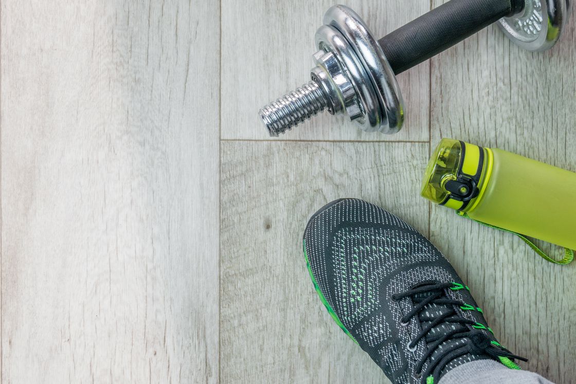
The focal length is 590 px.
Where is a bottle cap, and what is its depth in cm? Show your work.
Pixel: (454, 174)
Endpoints: (444, 205), (465, 143)
Size in the image = sqrt((465 - 444)^2 + (205 - 143)^2) = 65 px
Physical size ≈ 6.6 cm
Distance from the camera = focal length * physical size / size in the image = 590 * 6.6 / 65 = 59.9 cm
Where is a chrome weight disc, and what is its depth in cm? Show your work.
Pixel: (364, 71)
Endpoints: (334, 6), (394, 132)
Size in the image = sqrt((394 - 334)^2 + (132 - 6)^2) = 140 px
Physical size ≈ 12.6 cm
Distance from the camera = focal length * physical size / size in the image = 590 * 12.6 / 140 = 53.1 cm
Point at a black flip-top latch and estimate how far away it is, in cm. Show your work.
Pixel: (462, 188)
Endpoints: (444, 186), (479, 191)
Size in the image = sqrt((479 - 444)^2 + (191 - 186)^2) = 35 px
Physical size ≈ 3.5 cm
Distance from the camera = focal length * physical size / size in the image = 590 * 3.5 / 35 = 59.0 cm
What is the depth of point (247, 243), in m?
0.665
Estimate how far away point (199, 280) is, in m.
0.667
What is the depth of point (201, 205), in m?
0.663
